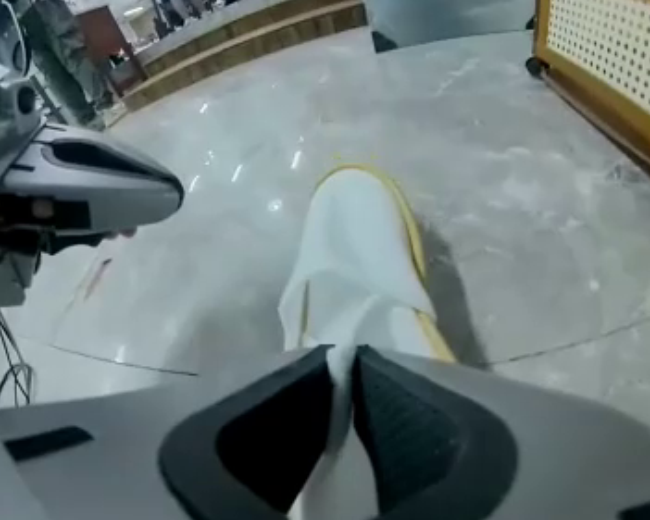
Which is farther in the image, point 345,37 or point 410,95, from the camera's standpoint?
point 345,37

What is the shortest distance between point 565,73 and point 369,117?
1.036ft

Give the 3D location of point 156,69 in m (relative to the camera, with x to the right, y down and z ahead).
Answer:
(-1.172, -1.227, 1.437)

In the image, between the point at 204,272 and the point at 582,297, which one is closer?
the point at 582,297

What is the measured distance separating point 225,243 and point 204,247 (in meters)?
0.033

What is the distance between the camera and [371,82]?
1.684 ft

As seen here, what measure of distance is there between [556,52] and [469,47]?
345 millimetres

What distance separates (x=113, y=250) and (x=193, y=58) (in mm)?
1445

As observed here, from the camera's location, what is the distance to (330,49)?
0.806 metres

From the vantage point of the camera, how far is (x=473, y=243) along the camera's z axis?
235 mm

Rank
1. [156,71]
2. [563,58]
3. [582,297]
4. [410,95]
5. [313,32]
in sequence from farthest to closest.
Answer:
[156,71]
[313,32]
[410,95]
[563,58]
[582,297]

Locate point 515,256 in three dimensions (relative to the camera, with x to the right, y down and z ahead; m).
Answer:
(0.166, 0.002, 0.213)

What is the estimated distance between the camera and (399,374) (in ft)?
0.293

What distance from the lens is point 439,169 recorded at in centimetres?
30.0

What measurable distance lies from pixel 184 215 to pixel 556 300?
47.8cm

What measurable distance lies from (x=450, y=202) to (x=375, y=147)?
0.501 feet

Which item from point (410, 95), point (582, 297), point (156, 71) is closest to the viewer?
point (582, 297)

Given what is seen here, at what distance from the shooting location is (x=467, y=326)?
19.9 cm

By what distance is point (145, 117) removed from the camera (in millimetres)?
1068

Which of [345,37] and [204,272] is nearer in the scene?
[204,272]

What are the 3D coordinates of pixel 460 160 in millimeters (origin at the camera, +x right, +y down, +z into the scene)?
(165, -118, 298)

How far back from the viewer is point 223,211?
0.385m

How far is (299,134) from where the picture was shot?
458 millimetres
